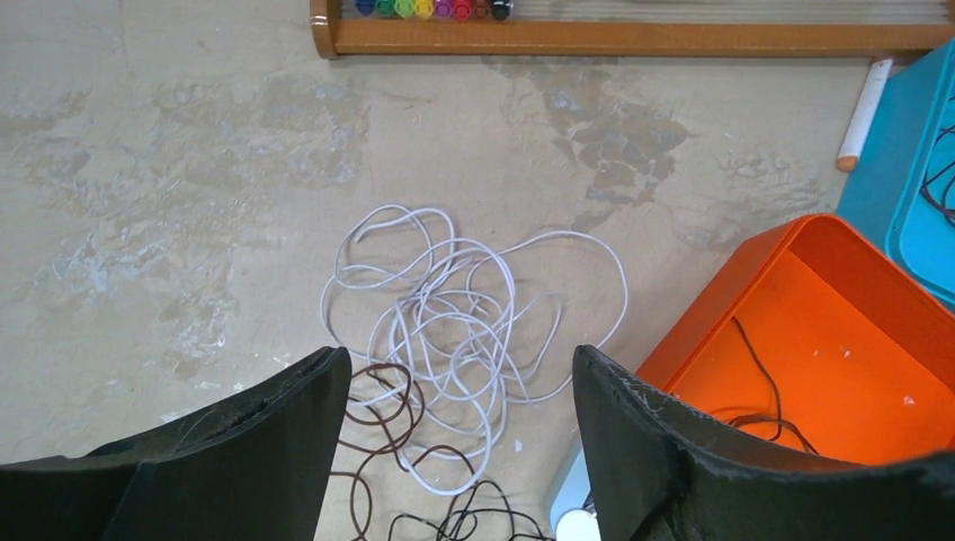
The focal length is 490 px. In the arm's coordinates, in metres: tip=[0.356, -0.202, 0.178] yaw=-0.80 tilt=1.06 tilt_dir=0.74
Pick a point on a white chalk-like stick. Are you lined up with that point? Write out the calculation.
White chalk-like stick: pixel (863, 115)
Where the gripper would land, going straight down: (454, 371)
Gap right in the picture ≈ 0.292 m
Gap up in the picture ≈ 0.184 m
Picture right, in the arm's axes = (cos(yaw), sin(yaw)) = (cos(-0.80), sin(-0.80)) = (0.697, -0.717)
Picture up, in the arm's axes = (-sin(yaw), cos(yaw)) = (0.717, 0.697)
Move = gap right × picture right + gap up × picture up = 0.292 × (0.697, -0.717) + 0.184 × (0.717, 0.697) = (0.335, -0.081) m
Target = tip + move = (0.356, -0.202) + (0.335, -0.081) = (0.691, -0.283) m
Distance to move = √(0.335² + (-0.081)²) = 0.345 m
Lined up (within 0.02 m)? 0.345 ≥ 0.02, so no
